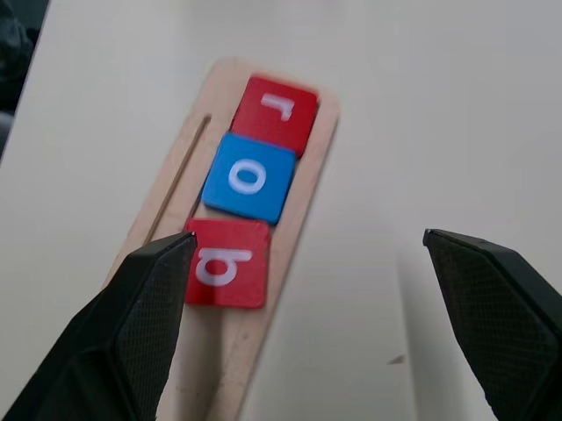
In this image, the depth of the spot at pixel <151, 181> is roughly 13.9 centimetres.
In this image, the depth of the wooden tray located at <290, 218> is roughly 13.6 centimetres.
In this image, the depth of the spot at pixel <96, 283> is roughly 12.5 centimetres.
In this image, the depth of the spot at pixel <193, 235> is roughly 9.9 centimetres.
